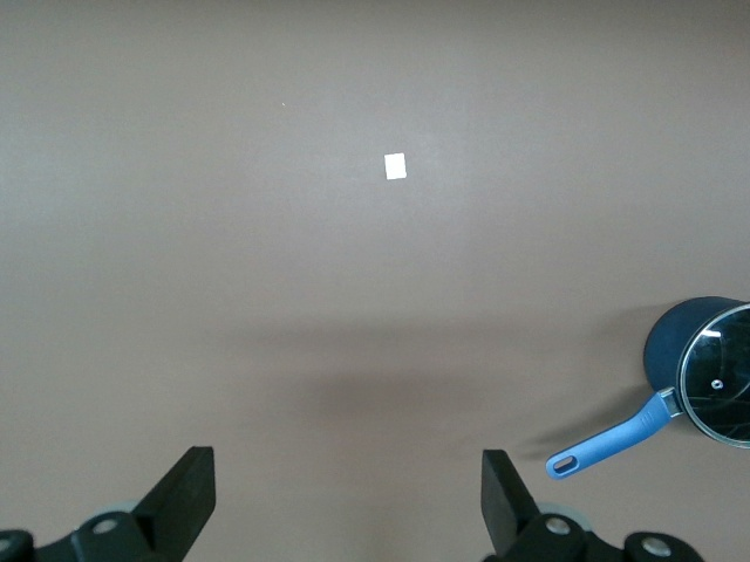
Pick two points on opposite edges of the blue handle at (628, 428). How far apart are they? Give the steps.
Real size ≈ 17.0 cm
Edge pixels: (551, 476), (673, 402)
Size in the image = √((673 - 551)² + (476 - 402)²) = 143 px
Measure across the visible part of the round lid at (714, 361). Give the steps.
Real size ≈ 13.5 cm
Edge pixels: (714, 319), (714, 437)
Size in the image = 437 - 319 = 118 px
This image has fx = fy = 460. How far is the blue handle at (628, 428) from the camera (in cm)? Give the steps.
Distance = focal length × real size / size in the image = 460 × 17.0 / 143 = 54.7 cm
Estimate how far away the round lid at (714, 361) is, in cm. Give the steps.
Distance = focal length × real size / size in the image = 460 × 13.5 / 118 = 52.6 cm
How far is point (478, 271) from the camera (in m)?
0.587
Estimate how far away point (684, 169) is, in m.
0.562
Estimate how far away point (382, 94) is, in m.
0.564
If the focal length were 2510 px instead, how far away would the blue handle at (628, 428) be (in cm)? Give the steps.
Distance = focal length × real size / size in the image = 2510 × 17.0 / 143 = 298.4 cm
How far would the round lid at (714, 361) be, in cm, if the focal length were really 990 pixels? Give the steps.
Distance = focal length × real size / size in the image = 990 × 13.5 / 118 = 113.3 cm
